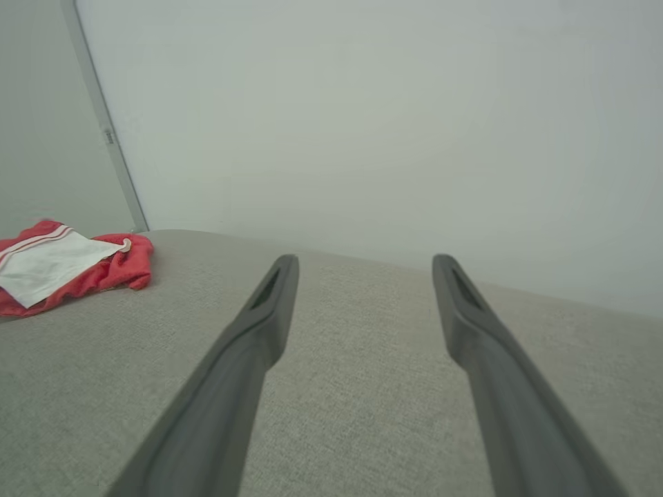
Of the two, the grey post near (105, 131) and the garment near (46, 266), the one nearest the camera is the garment.
Measured from the camera, the pale wall near (406, 124) is 511 mm away.
The camera sees the spot at pixel (265, 446) at a depth of 204 mm.
As the crow flies, the spot at pixel (177, 89) to the grey post near (105, 131) is 307 mm.
A string stretched from the pale wall near (406, 124) to the garment near (46, 266) would measure 503 mm.
Taking depth into account, the spot at pixel (7, 392) and the spot at pixel (337, 361) are 263 mm apart.
The distance between the lens and the spot at pixel (219, 261) is 464 mm.
